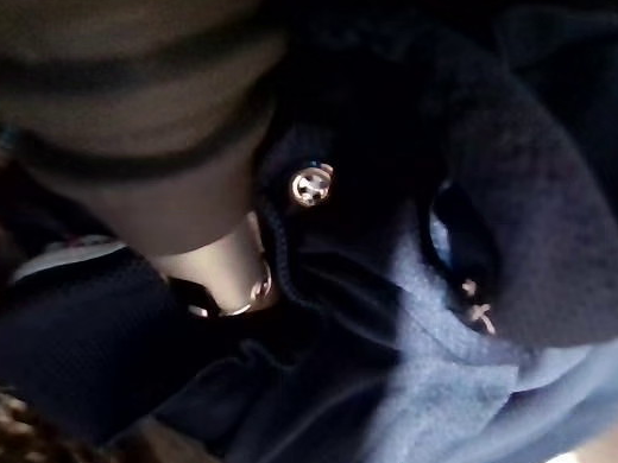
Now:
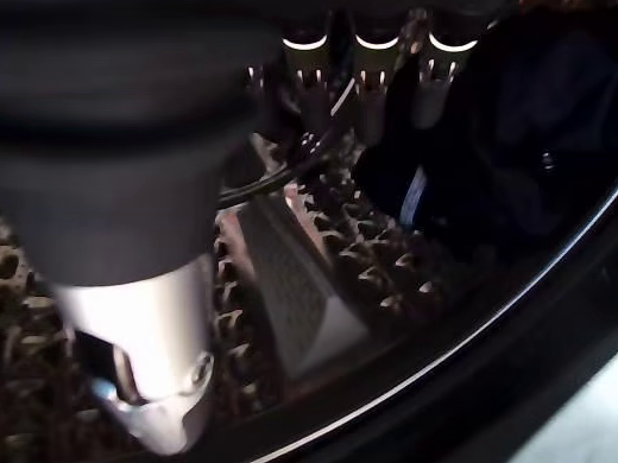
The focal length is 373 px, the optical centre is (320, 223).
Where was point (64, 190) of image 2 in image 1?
on the gripper
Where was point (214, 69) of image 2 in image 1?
on the gripper
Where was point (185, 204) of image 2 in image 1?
on the gripper
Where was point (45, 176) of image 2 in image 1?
on the gripper
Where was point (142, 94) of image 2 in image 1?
on the gripper
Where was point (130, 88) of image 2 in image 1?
on the gripper
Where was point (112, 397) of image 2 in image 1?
on the gripper
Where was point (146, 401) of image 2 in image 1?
on the gripper
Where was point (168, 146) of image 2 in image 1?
on the gripper
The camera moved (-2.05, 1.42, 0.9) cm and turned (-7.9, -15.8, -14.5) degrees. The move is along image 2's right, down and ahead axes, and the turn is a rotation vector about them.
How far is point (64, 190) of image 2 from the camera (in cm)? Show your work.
Same point in image 1: it moves with the camera, so can't triangulate
Estimated depth: about 5.0 cm
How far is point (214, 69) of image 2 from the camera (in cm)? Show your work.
Same point in image 1: it moves with the camera, so can't triangulate
Estimated depth: about 5.1 cm
